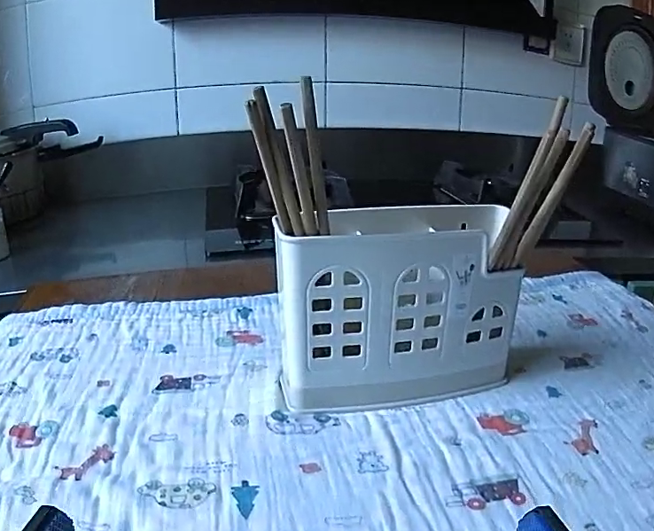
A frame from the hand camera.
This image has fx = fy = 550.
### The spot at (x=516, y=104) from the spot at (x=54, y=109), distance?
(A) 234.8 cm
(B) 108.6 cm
B

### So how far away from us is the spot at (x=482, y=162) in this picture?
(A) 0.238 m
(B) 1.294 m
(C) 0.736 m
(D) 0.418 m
B

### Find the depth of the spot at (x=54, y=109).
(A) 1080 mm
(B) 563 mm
A

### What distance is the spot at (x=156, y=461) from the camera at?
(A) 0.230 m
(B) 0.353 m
B

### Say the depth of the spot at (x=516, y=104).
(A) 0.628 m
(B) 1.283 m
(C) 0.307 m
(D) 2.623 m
B

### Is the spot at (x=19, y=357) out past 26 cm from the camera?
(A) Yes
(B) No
A

